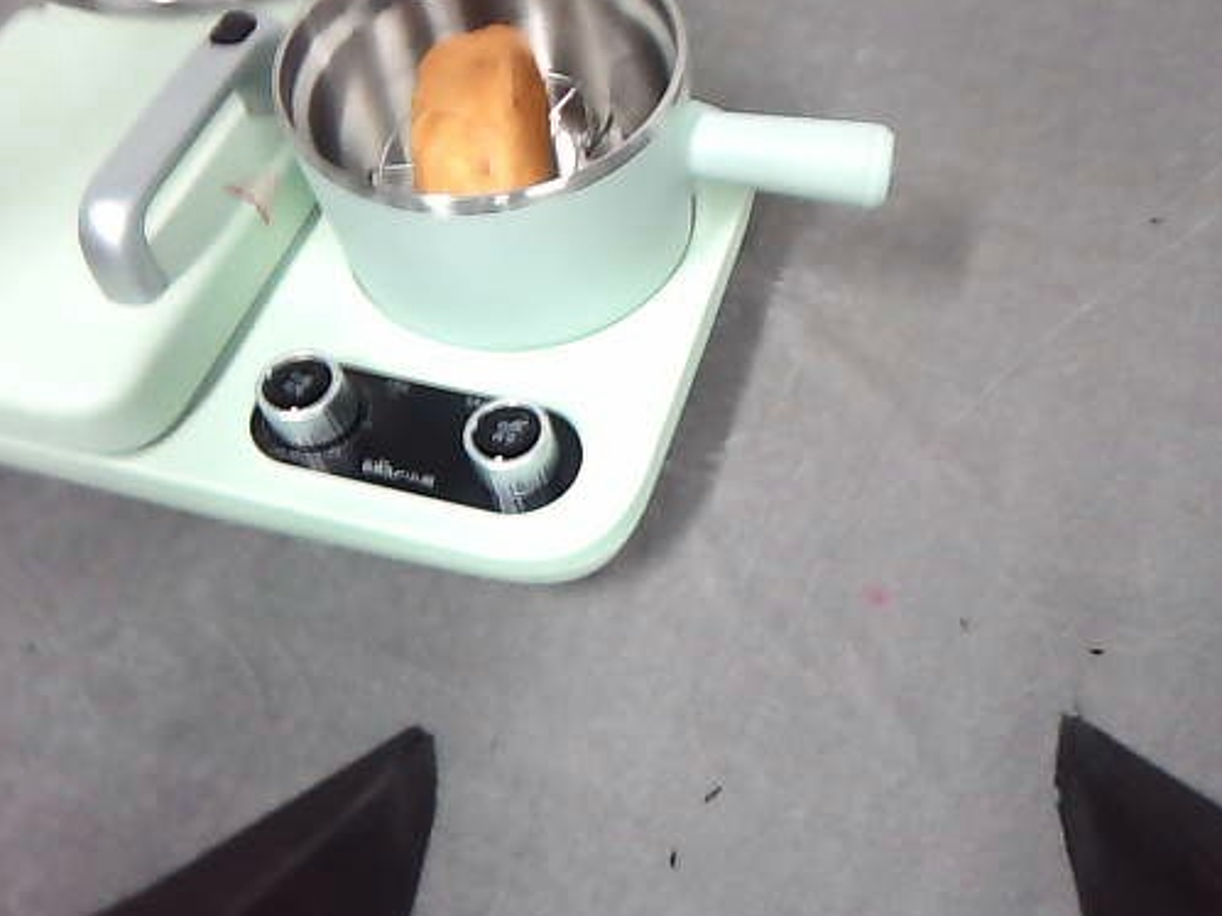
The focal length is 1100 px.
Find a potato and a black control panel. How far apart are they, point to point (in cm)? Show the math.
Potato: at (483, 108), depth: about 41.3 cm
Black control panel: at (410, 439), depth: about 43.6 cm
Gap across the image: about 12.7 cm
Depth gap = 43.6 - 41.3 = 2.3 cm
Straight-line distance = sqrt(gap across the image^2 + depth gap^2) = sqrt(12.7^2 + 2.3^2) = 12.9 cm
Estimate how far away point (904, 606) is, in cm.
45.9
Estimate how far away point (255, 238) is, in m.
0.465
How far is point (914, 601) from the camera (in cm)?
46.0
